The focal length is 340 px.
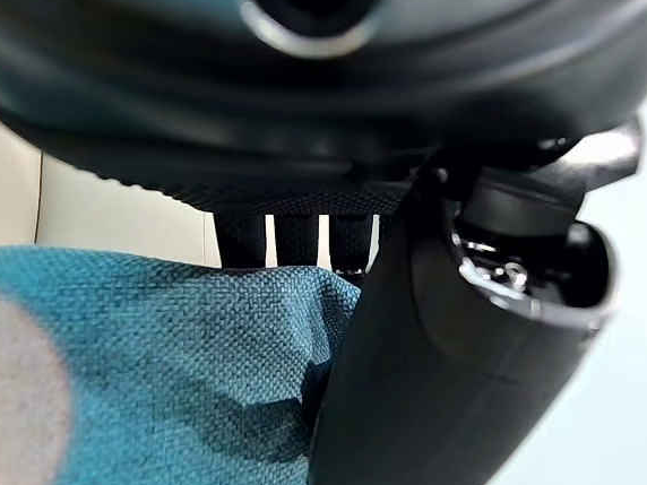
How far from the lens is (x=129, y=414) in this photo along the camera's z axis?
0.340ft

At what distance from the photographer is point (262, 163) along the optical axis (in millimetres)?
65

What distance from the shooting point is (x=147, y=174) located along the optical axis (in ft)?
0.224

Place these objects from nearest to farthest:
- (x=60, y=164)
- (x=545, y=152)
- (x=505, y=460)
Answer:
1. (x=545, y=152)
2. (x=505, y=460)
3. (x=60, y=164)

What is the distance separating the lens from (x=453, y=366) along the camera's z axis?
0.229 ft

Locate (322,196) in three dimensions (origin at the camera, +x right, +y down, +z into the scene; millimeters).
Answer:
(0, -12, 86)

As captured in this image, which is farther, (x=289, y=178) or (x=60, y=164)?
(x=60, y=164)

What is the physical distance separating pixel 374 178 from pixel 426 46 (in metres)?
0.025

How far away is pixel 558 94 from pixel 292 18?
0.041 metres

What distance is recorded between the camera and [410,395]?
0.252 feet

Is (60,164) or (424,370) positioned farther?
(60,164)

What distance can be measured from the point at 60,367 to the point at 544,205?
0.134 meters

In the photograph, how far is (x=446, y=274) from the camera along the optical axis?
6.4 cm

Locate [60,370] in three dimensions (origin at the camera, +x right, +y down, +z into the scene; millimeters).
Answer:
(-79, 38, 104)

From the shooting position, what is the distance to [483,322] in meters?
0.063

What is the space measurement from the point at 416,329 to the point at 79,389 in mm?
101

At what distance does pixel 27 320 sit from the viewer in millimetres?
105

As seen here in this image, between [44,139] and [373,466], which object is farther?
[373,466]

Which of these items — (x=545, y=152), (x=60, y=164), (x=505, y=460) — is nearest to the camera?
(x=545, y=152)

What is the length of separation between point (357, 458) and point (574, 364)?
0.187 ft

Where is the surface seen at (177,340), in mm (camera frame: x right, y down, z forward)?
(-45, 30, 107)

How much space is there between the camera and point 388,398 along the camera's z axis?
0.263ft

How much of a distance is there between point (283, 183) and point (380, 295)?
3.3 centimetres
